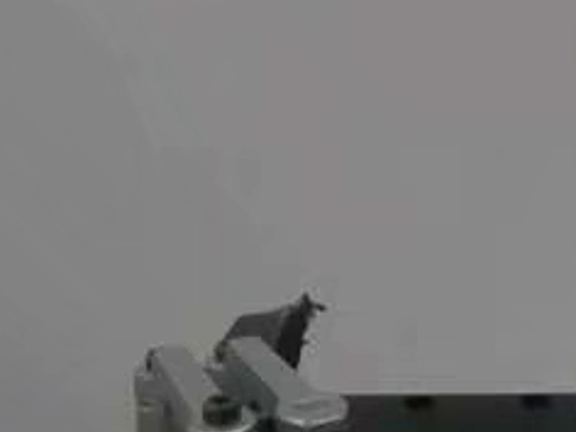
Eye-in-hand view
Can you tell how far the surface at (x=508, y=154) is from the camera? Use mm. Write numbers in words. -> five hundred ninety-three millimetres
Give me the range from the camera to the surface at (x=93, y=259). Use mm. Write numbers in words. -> six hundred fifty-three millimetres
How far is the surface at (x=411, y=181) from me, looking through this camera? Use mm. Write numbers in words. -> six hundred seven millimetres
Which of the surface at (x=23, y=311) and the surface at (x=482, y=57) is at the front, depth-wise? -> the surface at (x=482, y=57)
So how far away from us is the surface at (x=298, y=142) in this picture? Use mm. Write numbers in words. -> six hundred eleven millimetres
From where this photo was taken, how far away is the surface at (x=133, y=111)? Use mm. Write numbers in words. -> six hundred twenty-one millimetres
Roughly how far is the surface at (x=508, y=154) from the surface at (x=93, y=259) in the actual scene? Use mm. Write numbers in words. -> three hundred twenty-seven millimetres
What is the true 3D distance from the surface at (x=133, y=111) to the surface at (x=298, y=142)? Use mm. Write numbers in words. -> one hundred twenty-five millimetres
